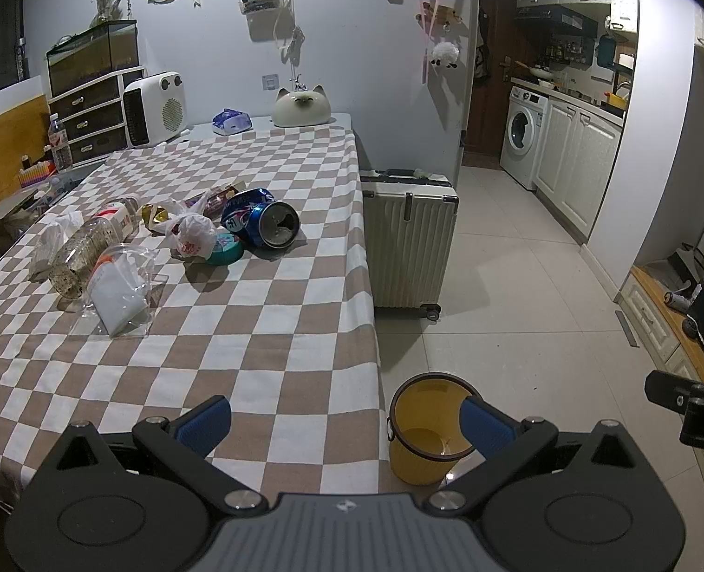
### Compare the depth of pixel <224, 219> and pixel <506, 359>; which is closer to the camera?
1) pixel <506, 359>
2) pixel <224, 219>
2)

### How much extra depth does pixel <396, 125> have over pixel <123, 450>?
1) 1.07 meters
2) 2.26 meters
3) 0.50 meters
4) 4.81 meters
1)

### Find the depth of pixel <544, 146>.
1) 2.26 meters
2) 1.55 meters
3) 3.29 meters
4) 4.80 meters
1)

